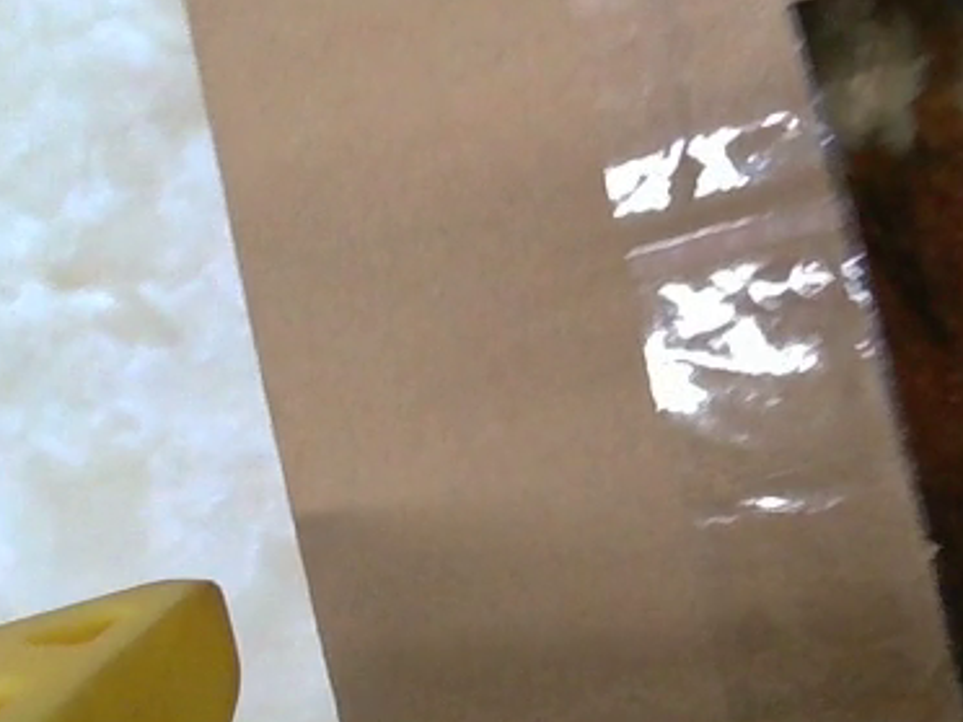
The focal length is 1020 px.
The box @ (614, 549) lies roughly 12 millimetres from the fingertips.
